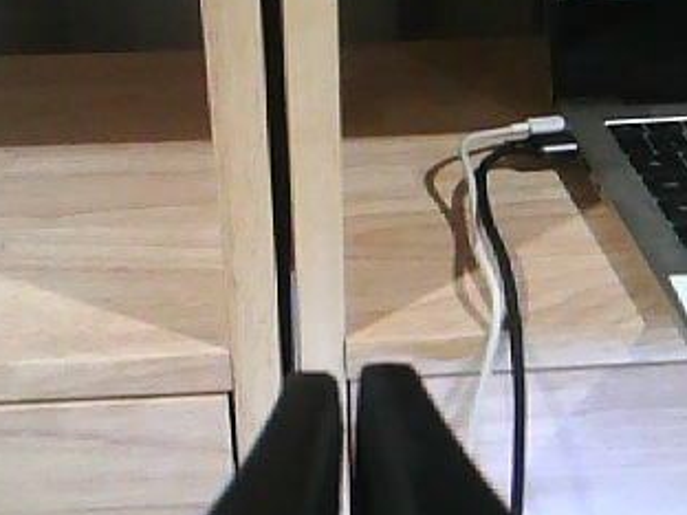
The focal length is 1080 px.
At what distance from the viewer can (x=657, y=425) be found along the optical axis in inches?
16.78

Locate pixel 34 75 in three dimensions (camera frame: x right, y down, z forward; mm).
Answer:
(-176, -103, 614)

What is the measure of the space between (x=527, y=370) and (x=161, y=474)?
0.144 metres

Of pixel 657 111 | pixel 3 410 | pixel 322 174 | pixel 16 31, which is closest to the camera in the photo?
pixel 322 174

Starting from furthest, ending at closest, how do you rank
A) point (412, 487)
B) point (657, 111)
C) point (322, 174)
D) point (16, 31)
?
point (16, 31)
point (657, 111)
point (322, 174)
point (412, 487)

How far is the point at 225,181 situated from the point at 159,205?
135 mm

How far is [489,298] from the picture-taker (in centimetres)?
42.1

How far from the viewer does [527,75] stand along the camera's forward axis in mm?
601

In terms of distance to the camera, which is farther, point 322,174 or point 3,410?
point 3,410

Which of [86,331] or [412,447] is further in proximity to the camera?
[86,331]

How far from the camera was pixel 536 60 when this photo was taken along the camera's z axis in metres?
0.620

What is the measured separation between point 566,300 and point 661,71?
0.588ft

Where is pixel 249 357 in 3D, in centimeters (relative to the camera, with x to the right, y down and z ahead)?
(-3.4, 3.6, 39.6)

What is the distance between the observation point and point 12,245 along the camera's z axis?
1.504 ft

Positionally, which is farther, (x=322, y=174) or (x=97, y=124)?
(x=97, y=124)

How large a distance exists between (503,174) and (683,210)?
89 millimetres

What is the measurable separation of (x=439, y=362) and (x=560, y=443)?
0.062 meters

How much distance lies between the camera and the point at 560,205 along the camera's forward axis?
48.1 centimetres

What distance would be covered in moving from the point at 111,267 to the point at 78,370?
0.060 m

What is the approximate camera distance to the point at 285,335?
0.401 metres

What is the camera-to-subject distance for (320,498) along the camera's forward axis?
0.090m

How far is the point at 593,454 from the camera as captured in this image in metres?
0.433

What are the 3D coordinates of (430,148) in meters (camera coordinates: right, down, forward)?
(0.043, -0.053, 0.531)
